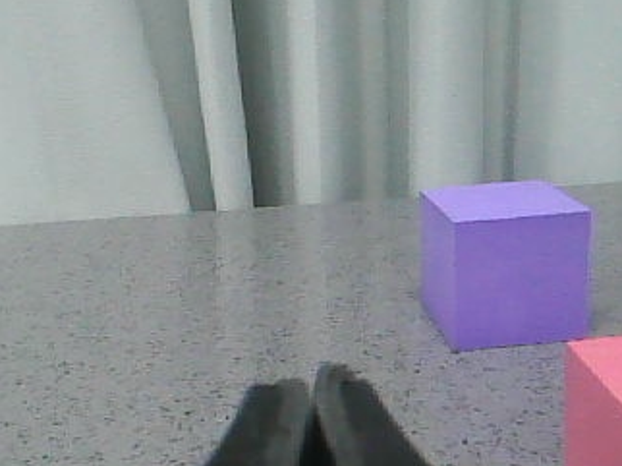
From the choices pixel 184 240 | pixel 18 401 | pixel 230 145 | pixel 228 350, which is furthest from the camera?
pixel 230 145

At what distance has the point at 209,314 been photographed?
47.7 cm

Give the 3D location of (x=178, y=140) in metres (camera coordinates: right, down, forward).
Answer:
(-0.093, -0.065, 0.666)

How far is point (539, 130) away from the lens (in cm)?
69.0

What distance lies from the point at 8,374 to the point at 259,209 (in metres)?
0.275

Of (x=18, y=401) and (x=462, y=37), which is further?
(x=462, y=37)

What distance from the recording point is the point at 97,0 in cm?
61.8

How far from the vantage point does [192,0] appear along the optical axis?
24.38 inches

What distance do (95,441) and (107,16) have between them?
13.75 inches

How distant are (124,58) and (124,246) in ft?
0.425

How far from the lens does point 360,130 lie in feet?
2.235

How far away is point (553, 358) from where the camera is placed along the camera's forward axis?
40.6cm

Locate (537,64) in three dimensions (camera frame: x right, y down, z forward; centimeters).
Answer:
(16.1, -11.9, 67.4)

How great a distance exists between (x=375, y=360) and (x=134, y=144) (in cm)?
30.4

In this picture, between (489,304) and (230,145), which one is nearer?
(489,304)

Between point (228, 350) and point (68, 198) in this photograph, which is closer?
point (228, 350)

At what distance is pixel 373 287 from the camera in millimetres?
504

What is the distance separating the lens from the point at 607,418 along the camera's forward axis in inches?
9.97

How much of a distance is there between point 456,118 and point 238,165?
156 millimetres

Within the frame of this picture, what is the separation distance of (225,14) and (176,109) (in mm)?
78

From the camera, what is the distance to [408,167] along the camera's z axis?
69.0cm

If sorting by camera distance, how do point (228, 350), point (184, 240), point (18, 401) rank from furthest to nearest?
point (184, 240) → point (228, 350) → point (18, 401)

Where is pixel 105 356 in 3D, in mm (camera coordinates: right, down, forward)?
(-94, 56, 433)
